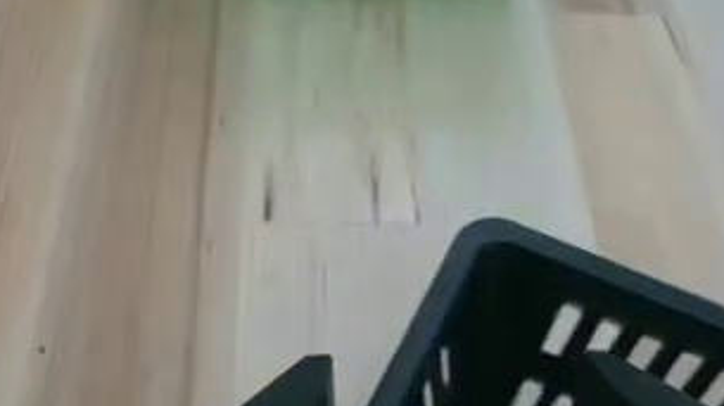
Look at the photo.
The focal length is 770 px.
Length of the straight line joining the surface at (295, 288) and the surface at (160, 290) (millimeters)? Around 31 millimeters.
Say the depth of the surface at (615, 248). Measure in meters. Somewhere near 0.19 meters.
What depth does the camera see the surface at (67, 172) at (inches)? It's roughly 8 inches from the lens.
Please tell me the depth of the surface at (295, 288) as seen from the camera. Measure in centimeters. The camera is 18 centimeters from the surface at (295, 288).
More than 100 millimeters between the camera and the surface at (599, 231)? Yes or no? yes
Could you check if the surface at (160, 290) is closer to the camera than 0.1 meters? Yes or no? no
